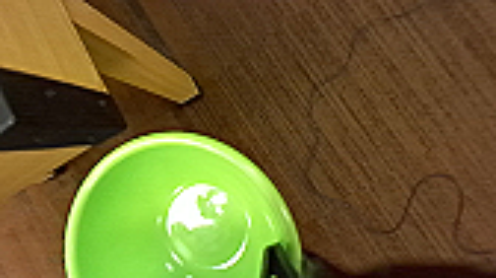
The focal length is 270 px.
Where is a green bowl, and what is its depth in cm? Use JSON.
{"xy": [178, 214], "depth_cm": 21.0}
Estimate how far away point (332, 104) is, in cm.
88.6
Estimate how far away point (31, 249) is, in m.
1.132
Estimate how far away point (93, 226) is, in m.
0.187
